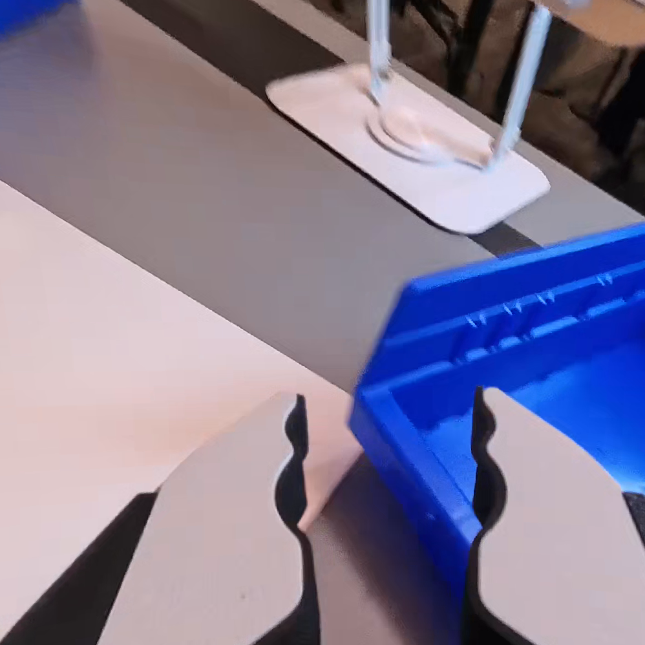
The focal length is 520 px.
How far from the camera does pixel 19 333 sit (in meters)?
0.285

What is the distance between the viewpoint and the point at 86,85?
0.463m

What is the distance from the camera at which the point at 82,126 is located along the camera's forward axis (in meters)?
0.424

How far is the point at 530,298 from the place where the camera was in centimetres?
24.3

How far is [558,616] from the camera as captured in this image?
6.0 centimetres

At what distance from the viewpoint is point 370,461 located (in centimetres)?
25.6

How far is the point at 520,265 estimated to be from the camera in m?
0.222
